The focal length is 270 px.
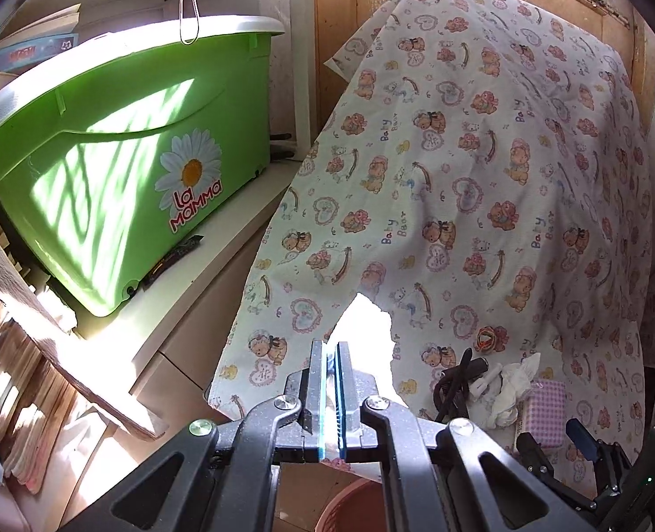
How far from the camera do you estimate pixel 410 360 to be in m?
0.24

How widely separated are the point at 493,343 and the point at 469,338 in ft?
0.09

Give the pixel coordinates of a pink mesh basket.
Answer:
(355, 519)

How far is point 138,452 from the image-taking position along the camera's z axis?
22.3 cm

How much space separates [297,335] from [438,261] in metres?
0.16

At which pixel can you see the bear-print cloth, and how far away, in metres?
(461, 182), 0.239 metres

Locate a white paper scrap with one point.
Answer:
(366, 337)

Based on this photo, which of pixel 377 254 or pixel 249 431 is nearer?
pixel 249 431

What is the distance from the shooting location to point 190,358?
31.0 centimetres

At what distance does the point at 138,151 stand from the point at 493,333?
406 millimetres

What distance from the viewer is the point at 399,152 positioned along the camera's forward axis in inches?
10.88

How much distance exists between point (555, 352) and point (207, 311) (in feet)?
1.41

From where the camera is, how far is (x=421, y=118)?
10.27 inches

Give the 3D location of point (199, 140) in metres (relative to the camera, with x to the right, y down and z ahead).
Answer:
(-0.154, -0.154, 0.278)

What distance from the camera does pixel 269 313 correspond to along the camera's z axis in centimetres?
26.3

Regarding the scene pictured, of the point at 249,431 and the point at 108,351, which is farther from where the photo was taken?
the point at 108,351

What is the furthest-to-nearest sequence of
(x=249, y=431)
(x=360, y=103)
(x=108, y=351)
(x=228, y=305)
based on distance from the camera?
(x=228, y=305), (x=360, y=103), (x=108, y=351), (x=249, y=431)

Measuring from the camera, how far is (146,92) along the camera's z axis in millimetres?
174

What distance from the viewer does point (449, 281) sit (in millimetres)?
262

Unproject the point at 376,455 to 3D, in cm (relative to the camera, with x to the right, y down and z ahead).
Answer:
(1.4, 5.2, 6.1)
